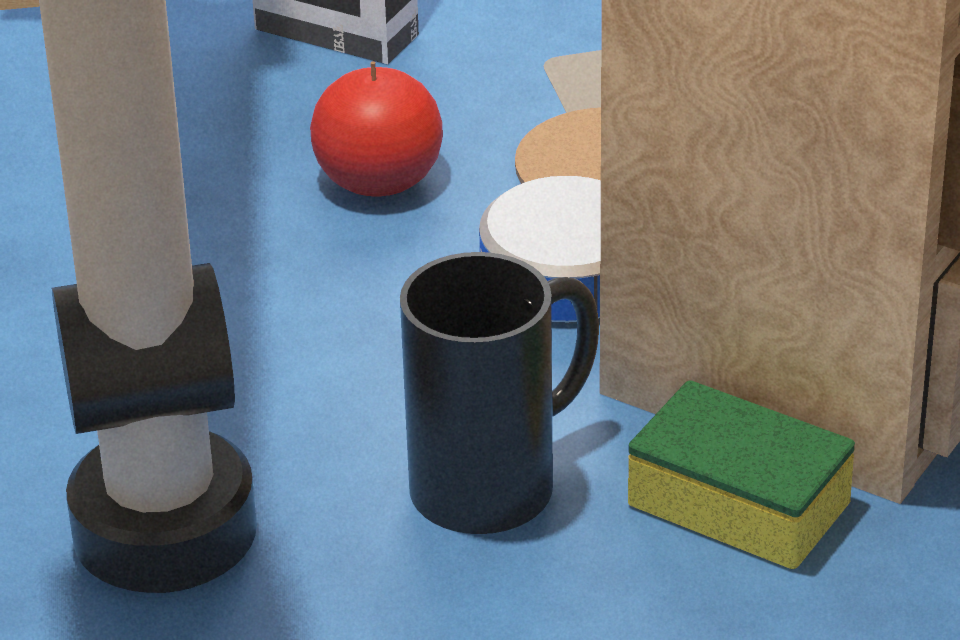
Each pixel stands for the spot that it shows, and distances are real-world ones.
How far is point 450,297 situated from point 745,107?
6.26 inches

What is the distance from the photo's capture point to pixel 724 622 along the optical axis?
1177 millimetres

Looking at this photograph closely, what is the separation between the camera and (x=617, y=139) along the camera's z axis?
121.1 centimetres

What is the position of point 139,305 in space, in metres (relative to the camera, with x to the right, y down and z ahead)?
(-0.138, -0.006, 1.120)

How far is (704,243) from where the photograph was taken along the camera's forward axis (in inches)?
47.86

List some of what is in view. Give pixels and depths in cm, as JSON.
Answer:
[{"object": "mug", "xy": [486, 387], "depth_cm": 117.6}]

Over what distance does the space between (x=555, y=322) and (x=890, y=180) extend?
0.25 m

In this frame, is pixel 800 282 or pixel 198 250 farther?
pixel 198 250

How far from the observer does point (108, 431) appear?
117.0 centimetres

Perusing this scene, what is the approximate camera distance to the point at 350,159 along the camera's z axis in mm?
1402

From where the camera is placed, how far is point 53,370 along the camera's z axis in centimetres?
132.7

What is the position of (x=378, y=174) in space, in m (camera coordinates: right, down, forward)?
(-0.052, -0.074, 1.405)

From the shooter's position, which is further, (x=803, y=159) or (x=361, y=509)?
(x=361, y=509)

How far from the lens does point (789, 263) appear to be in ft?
3.92

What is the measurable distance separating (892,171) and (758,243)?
83mm

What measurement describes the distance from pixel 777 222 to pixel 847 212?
36mm

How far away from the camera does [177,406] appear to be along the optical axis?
1151 mm
